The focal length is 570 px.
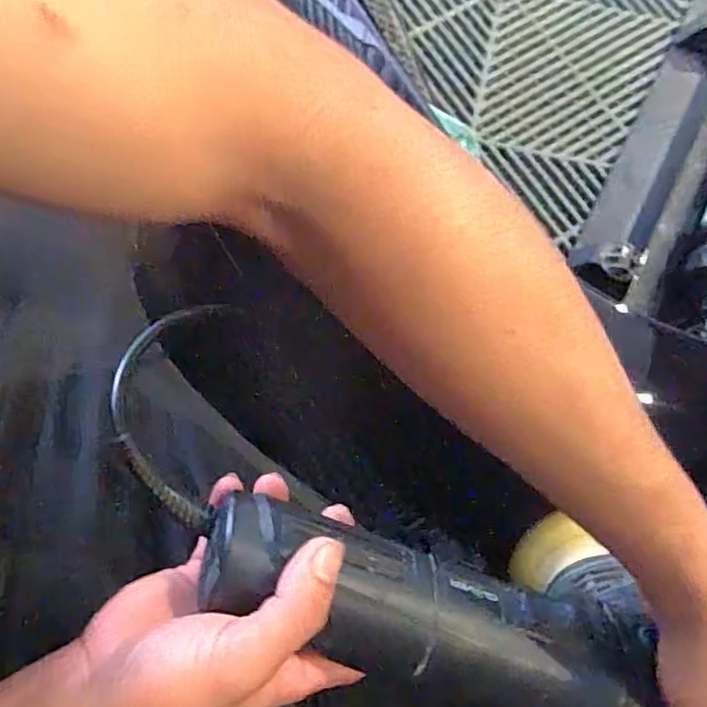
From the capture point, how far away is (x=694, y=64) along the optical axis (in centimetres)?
56.6

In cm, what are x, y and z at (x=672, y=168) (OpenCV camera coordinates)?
(30.3, -17.3, 53.7)

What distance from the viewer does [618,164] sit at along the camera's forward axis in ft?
1.832

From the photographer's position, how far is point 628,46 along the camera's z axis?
1.954ft

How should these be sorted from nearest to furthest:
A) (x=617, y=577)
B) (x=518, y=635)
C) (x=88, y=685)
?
(x=88, y=685), (x=518, y=635), (x=617, y=577)

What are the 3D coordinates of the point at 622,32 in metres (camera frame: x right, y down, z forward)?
(0.280, -0.328, 0.600)

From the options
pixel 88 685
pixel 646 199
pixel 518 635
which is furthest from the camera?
pixel 646 199

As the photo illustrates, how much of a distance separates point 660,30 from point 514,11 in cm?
15.1

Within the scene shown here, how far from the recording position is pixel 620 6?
60.7 cm

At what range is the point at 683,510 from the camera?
201 millimetres

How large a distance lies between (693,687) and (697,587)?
2.01 inches

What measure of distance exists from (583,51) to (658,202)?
192 mm

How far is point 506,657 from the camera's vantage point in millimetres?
246

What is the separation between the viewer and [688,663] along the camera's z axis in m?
0.221

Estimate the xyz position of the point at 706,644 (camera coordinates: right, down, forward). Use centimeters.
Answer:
(14.3, 11.8, 21.3)

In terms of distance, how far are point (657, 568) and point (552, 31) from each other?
57.8 centimetres

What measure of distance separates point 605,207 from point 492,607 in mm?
425

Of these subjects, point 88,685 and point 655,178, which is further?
point 655,178

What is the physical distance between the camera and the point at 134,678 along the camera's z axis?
0.664 ft

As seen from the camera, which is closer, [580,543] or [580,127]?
[580,543]

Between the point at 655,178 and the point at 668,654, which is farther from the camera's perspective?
the point at 655,178

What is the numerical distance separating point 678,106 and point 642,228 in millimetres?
140

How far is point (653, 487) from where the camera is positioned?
0.198m
